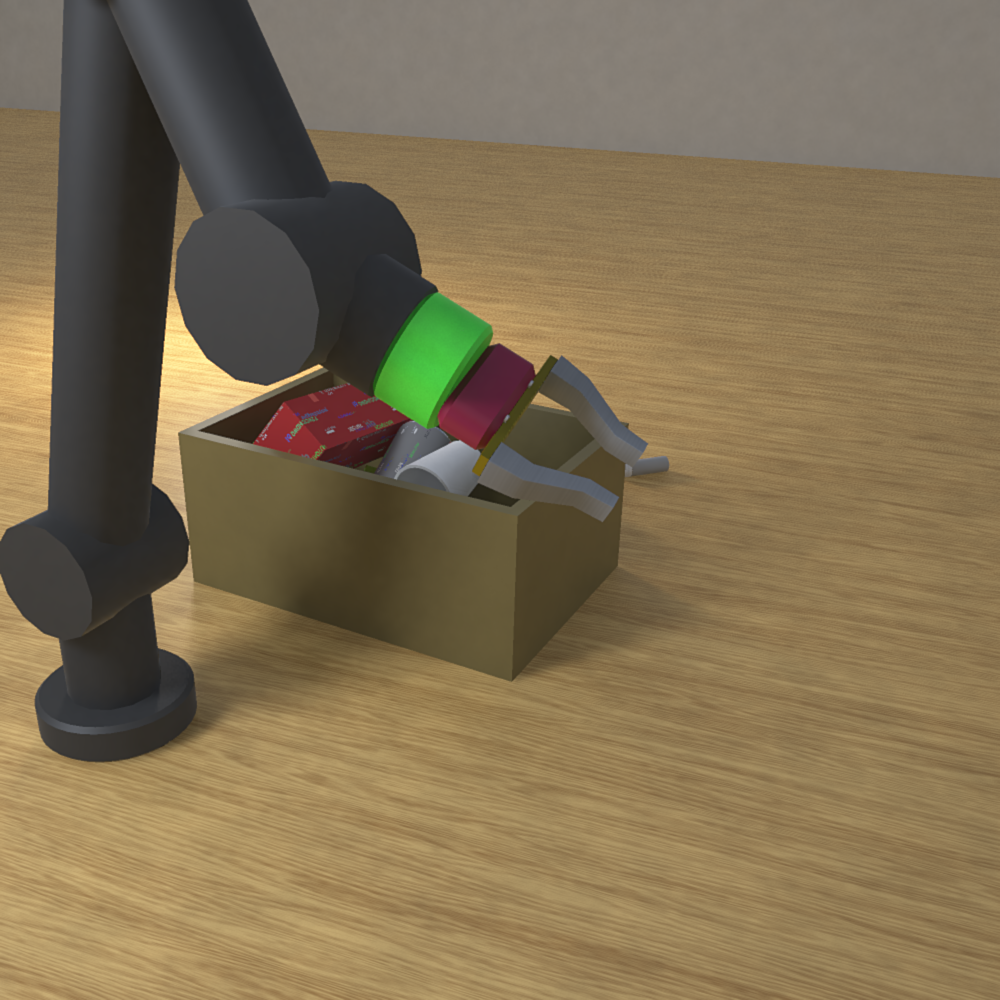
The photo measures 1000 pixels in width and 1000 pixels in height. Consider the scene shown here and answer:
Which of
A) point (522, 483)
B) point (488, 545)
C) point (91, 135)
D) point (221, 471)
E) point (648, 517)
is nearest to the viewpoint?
point (522, 483)

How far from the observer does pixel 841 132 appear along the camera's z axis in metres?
4.109

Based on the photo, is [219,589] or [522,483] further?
[219,589]

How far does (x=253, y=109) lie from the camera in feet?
2.017

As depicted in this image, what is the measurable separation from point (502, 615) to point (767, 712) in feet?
0.826

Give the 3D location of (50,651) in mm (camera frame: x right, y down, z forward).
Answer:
(-426, 144, 1047)

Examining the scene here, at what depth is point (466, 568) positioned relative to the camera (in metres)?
0.995

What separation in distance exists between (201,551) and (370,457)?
20.7cm

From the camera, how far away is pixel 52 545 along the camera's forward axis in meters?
0.824

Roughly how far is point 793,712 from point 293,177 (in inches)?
25.40

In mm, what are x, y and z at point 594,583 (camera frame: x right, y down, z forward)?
(100, 88, 1171)

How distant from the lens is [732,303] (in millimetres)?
2283

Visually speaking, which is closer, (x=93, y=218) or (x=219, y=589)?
(x=93, y=218)

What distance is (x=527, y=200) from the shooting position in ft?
10.929

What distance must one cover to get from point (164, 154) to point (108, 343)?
0.442 ft

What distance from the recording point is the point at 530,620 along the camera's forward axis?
3.372 ft

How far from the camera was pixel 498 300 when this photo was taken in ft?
7.413
